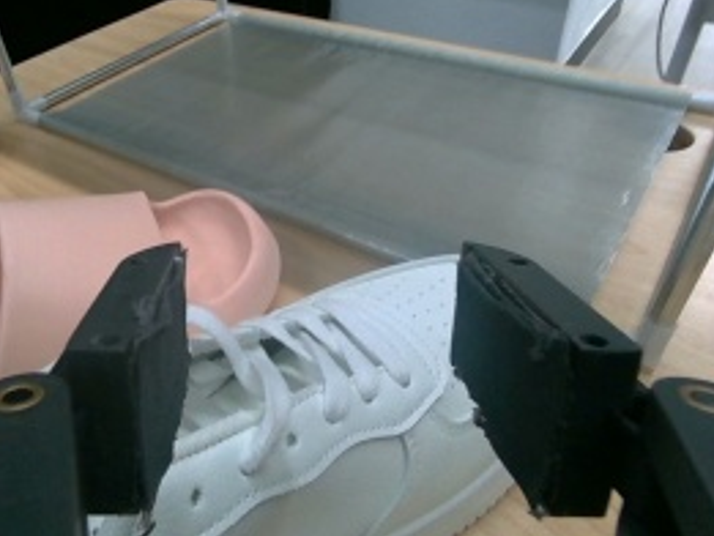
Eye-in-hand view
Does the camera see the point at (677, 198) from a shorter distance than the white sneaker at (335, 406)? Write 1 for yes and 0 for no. 0
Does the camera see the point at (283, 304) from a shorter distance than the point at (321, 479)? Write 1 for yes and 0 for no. 0
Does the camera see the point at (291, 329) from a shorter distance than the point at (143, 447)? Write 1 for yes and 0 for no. 0
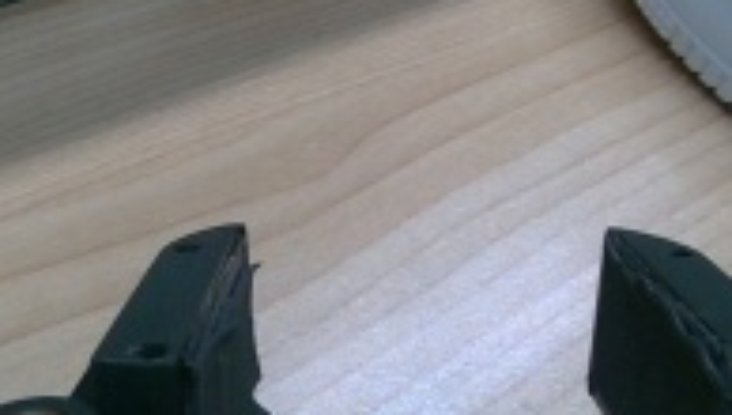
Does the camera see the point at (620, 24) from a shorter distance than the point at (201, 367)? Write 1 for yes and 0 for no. 0
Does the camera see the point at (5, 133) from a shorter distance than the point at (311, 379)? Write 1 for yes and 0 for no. 0
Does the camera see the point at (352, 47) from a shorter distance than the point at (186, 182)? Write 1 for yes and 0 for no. 0
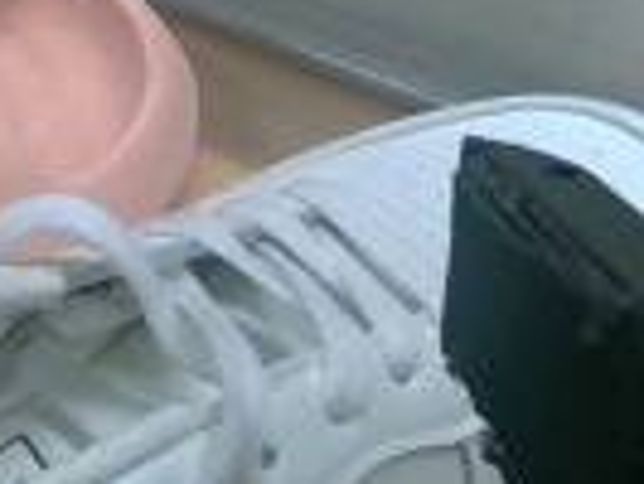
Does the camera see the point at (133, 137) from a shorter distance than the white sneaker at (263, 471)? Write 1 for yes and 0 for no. 0
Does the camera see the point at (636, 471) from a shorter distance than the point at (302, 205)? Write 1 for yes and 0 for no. 1
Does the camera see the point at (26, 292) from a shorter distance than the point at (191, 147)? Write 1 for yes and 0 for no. 1
